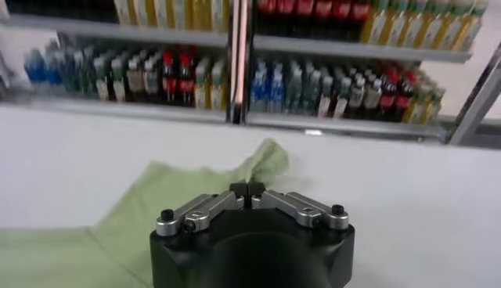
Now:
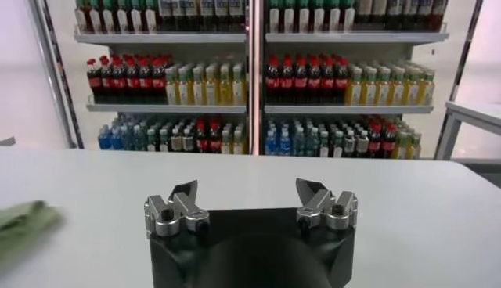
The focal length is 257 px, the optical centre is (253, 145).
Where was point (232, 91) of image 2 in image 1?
[209, 12]
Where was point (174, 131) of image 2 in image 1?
[131, 64]
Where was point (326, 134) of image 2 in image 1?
[329, 81]
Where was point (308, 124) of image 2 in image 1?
[308, 65]
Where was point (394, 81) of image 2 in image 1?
[430, 13]
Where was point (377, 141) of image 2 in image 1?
[392, 95]
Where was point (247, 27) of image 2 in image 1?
out of view
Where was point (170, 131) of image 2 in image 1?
[126, 65]
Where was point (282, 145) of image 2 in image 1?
[272, 91]
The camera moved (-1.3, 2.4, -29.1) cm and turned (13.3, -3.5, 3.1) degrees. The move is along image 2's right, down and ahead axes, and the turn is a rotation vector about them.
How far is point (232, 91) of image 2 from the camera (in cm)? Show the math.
In image 1: (209, 12)
Lens distortion: small
With the camera's turn undone = (209, 12) rotated by (-13.3, 3.5, -3.1) degrees = (223, 83)
Parallax in x = 223 - 232 = -9 px, too small to triangulate
Depth ~ 137.4 cm
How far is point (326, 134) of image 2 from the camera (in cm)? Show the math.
In image 1: (329, 81)
Lens distortion: small
With the camera's turn undone = (329, 81) rotated by (-13.3, 3.5, -3.1) degrees = (342, 137)
Parallax in x = 342 - 326 = 16 px
Pixels from centre = 342 - 253 = 89 px
Depth = (focal length * move right - pixels from centre * move ahead) / parallax = (257 * (-1.3) - 89 * (-29.1)) / 16 = (-334.1 - (-2589.9)) / 16 = 2255.8 / 16 = 141.0 cm
